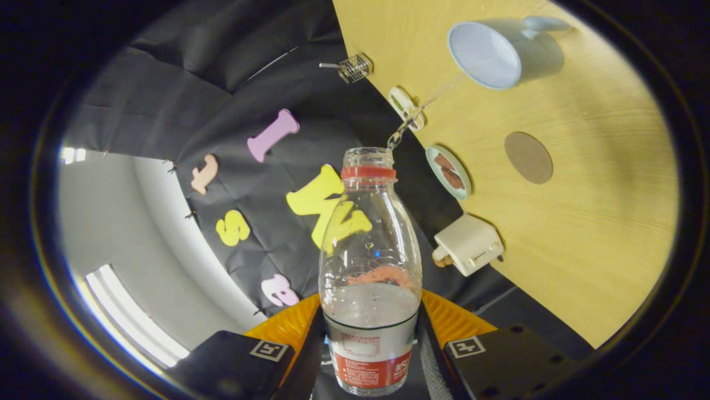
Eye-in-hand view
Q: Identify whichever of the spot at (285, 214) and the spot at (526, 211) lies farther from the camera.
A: spot at (285, 214)
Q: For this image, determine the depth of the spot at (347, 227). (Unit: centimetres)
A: 10.3
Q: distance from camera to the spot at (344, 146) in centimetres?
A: 84.6
